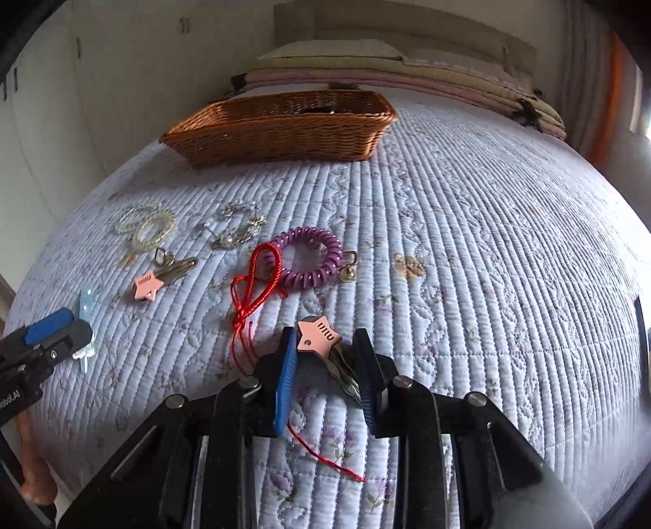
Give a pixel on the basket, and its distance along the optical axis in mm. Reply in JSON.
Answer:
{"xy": [281, 130], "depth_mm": 226}

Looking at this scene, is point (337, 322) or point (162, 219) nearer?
point (337, 322)

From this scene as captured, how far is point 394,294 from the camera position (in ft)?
0.483

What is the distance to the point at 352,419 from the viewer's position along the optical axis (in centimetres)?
10.3

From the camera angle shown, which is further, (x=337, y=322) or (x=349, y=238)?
(x=349, y=238)

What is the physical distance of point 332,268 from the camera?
6.01 inches

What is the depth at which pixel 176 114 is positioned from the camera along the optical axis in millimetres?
1147

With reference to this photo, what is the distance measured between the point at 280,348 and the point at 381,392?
4.7 centimetres

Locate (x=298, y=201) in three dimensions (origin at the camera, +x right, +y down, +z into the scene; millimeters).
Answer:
(-22, -61, 214)

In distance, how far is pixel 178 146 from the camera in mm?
235

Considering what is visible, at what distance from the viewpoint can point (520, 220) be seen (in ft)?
0.655

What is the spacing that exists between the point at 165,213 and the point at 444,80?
4.043ft

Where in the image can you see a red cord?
(254, 281)

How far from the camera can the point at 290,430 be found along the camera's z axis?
97 mm

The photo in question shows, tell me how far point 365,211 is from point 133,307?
0.200 meters

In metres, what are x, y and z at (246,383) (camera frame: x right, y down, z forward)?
(-0.026, 0.038, 0.075)

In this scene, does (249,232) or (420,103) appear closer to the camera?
(249,232)

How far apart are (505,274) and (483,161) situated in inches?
9.75

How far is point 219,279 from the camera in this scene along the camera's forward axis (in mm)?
161
